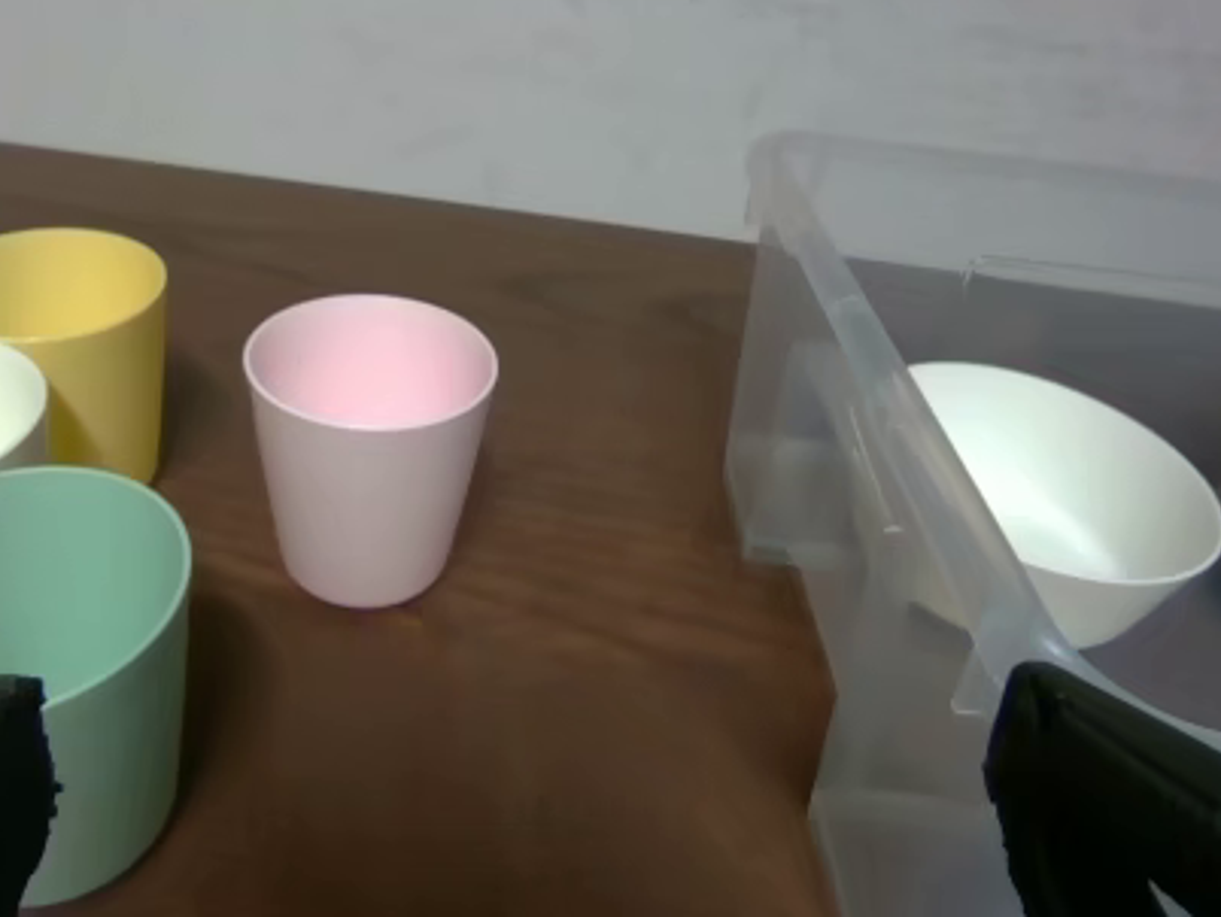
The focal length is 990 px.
Operator: Suppose the photo is turned upside down. Does the green cup at 19,578 end up nearer the bottom than the pink cup at 369,365?
A) no
B) yes
Robot: A) no
Operator: Which way should I push the pink cup at 369,365 to get it closer to the green cup at 19,578: right or left, from the camera's view?
A) left
B) right
Robot: A) left
Operator: From the camera's view, which way should the pink cup at 369,365 be slid if it is meant to get closer to the green cup at 19,578 sideways: right or left?
A) left
B) right
Robot: A) left
